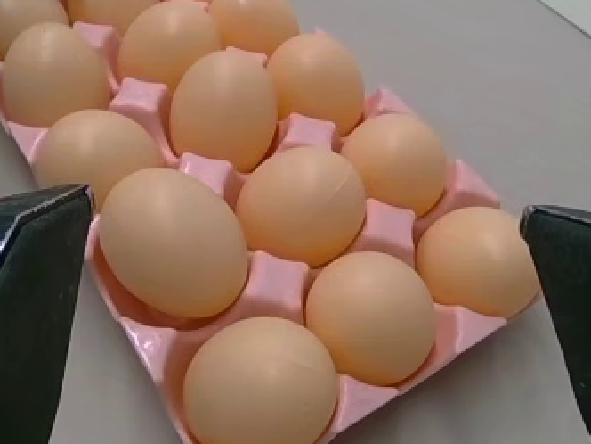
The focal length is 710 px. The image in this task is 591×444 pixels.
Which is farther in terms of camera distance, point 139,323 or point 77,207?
point 139,323

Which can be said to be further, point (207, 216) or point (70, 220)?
point (207, 216)

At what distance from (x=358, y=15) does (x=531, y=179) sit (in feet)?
0.437

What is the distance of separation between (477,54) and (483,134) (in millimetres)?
63

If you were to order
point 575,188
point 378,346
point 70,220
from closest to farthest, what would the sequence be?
1. point 70,220
2. point 378,346
3. point 575,188

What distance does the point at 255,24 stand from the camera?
0.286 m

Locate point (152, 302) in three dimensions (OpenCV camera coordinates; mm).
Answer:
(-42, 23, 206)

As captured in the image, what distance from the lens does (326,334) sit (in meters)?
0.206

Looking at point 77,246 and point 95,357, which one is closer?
point 77,246

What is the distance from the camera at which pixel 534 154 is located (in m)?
0.319

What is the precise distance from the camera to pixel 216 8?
0.952 ft

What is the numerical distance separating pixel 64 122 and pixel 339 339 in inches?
4.51

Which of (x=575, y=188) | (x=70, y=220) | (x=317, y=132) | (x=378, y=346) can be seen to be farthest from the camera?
(x=575, y=188)

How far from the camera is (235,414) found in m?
0.186

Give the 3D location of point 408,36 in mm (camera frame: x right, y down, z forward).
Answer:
(59, -98, 369)

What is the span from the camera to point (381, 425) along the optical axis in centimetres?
22.8

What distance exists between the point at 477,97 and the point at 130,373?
8.30 inches

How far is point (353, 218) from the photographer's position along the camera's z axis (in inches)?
9.02

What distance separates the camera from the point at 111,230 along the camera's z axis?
208mm

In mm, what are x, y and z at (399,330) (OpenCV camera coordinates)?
(29, 31, 205)

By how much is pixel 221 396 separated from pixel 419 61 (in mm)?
225

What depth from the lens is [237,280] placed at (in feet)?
0.693

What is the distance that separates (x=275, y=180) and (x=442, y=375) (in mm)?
86
